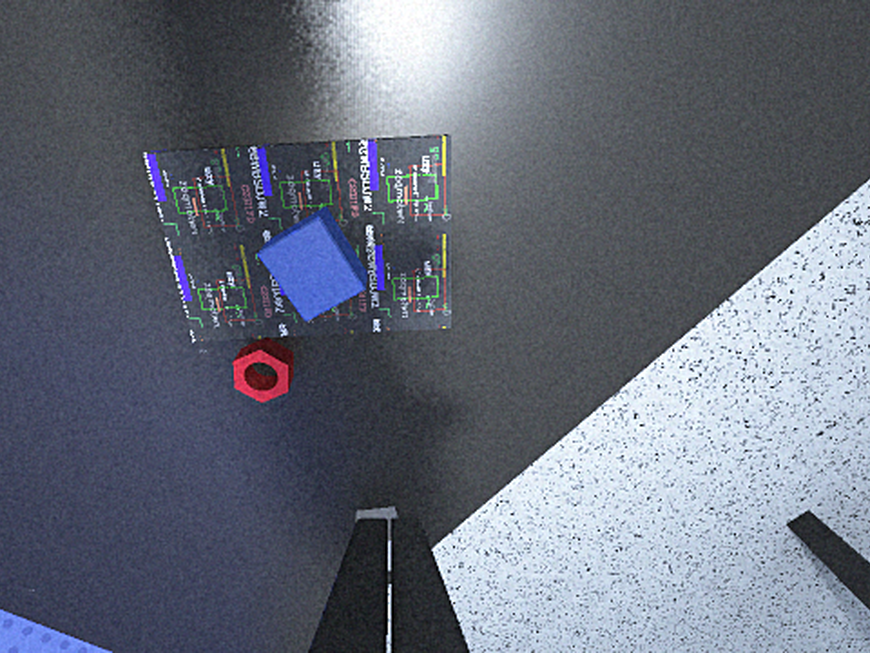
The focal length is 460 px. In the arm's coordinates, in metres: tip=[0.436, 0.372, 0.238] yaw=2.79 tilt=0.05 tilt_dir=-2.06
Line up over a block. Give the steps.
Block: pixel (314, 263)
Spot straight below the gripper: (387, 265)
Gap right in the image ~ -0.041 m
Gap up in the image ~ 0.010 m
Image right, in the arm's axes = (cos(yaw), sin(yaw)) = (cos(2.79), sin(2.79)) = (-0.939, 0.344)
Image up, in the arm's axes = (-sin(yaw), cos(yaw)) = (-0.344, -0.939)
Move = gap right * image right + gap up * image up = -0.041 * (-0.939, 0.344) + 0.010 * (-0.344, -0.939) = (0.035, -0.023) m
Target = tip + move = (0.436, 0.372) + (0.035, -0.023) = (0.471, 0.349) m
Length of the move = sqrt(0.035**2 + (-0.023)**2) = 0.042 m
Already lined up (within 0.02 m)? 0.042 >= 0.02, so no
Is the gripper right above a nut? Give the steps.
Nut: pixel (260, 381)
Spot straight below the gripper: (387, 265)
Gap right in the image ~ -0.096 m
Gap up in the image ~ -0.095 m
Image right, in the arm's axes = (cos(yaw), sin(yaw)) = (cos(2.79), sin(2.79)) = (-0.939, 0.344)
Image up, in the arm's axes = (-sin(yaw), cos(yaw)) = (-0.344, -0.939)
Move = gap right * image right + gap up * image up = -0.096 * (-0.939, 0.344) + (-0.095) * (-0.344, -0.939) = (0.123, 0.056) m
Target = tip + move = (0.436, 0.372) + (0.123, 0.056) = (0.559, 0.428) m
Length of the move = sqrt(0.123**2 + 0.056**2) = 0.135 m
Lined up (within 0.02 m)? 0.135 >= 0.02, so no
